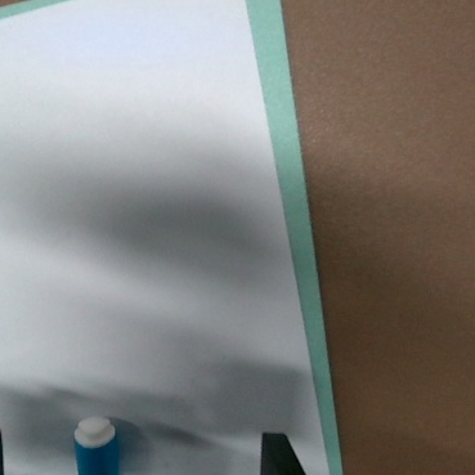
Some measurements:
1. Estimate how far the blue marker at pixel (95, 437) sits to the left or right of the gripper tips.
Roughly 1.6 centimetres left.
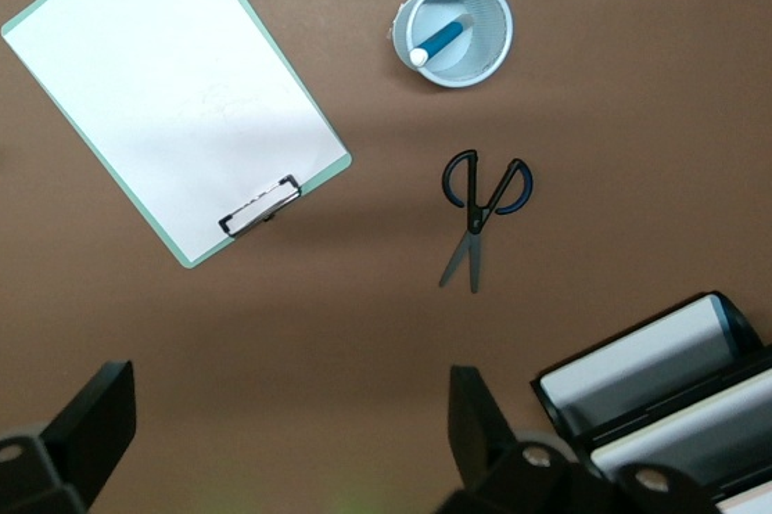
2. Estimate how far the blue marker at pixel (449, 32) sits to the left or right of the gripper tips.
Roughly 12.0 centimetres right.
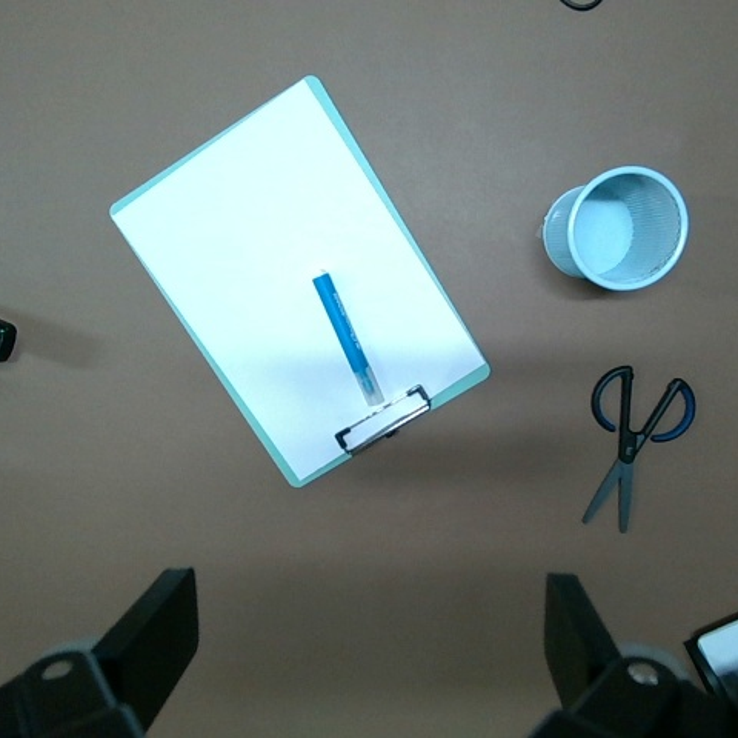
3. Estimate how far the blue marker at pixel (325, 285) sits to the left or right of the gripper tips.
Roughly 6.6 centimetres left.
